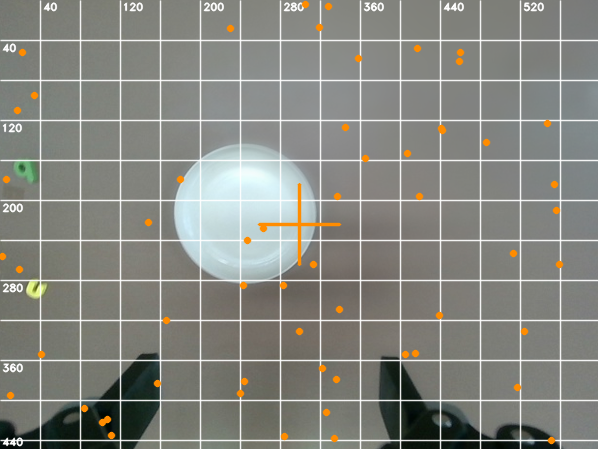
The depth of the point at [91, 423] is 10.5 centimetres.
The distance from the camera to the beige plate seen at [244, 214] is 54.7 centimetres.
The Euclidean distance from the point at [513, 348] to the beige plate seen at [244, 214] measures 47.5 centimetres.
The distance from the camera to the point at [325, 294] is 57.4 centimetres.
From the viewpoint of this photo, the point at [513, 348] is 59.2 centimetres away.
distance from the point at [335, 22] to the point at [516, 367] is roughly 59.3 centimetres
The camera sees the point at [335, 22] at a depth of 50.3 centimetres.
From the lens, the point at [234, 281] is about 54.6 centimetres away.
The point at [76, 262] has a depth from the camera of 56.2 centimetres.
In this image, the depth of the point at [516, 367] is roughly 59.7 centimetres.
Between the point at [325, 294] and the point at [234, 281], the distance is 14.0 centimetres.
